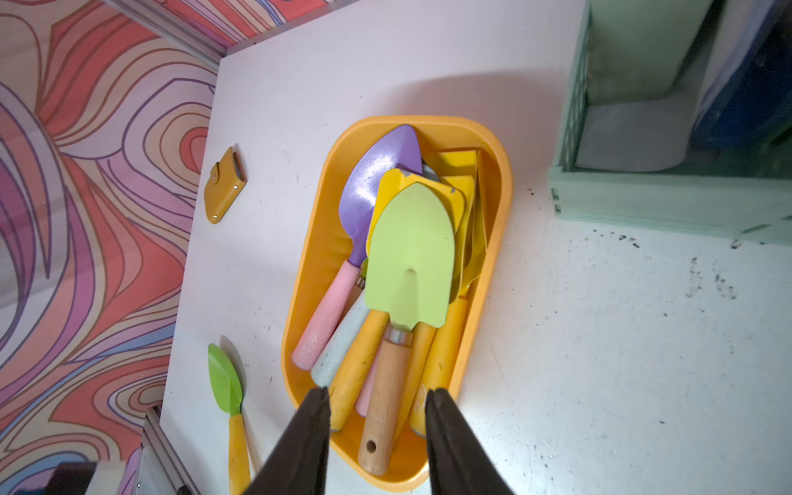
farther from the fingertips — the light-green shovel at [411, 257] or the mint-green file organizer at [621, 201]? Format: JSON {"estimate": "mint-green file organizer"}
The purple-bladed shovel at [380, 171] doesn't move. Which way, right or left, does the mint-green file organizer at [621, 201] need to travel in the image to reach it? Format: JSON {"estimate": "left"}
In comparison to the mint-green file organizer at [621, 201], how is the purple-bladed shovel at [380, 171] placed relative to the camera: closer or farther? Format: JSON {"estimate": "farther"}
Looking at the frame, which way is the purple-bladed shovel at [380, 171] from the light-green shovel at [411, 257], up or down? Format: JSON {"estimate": "up"}
